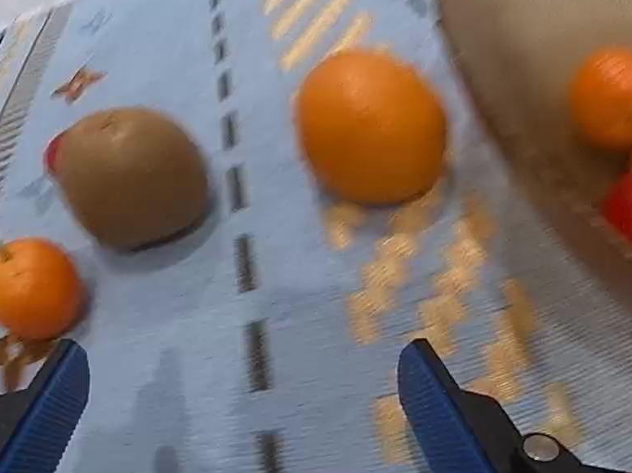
Query: Which of the big orange at (371,125) or the brown kiwi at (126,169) would a right-to-left scan of the image pass over second? Answer in JSON.
Result: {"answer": "the brown kiwi"}
Query: If the brown kiwi should be pushed away from the big orange at (371,125), do the fingers go on its right or left side in the camera image? Answer in JSON.
Result: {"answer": "right"}
